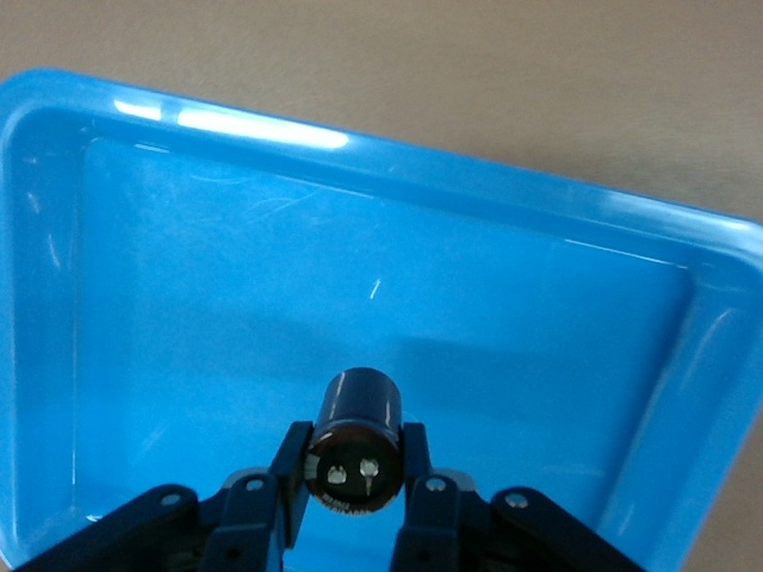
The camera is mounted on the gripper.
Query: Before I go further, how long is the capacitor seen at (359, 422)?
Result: close to 5.0 cm
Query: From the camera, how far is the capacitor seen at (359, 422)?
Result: 13.6 cm, roughly.
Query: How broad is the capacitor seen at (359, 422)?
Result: About 2.7 cm across.
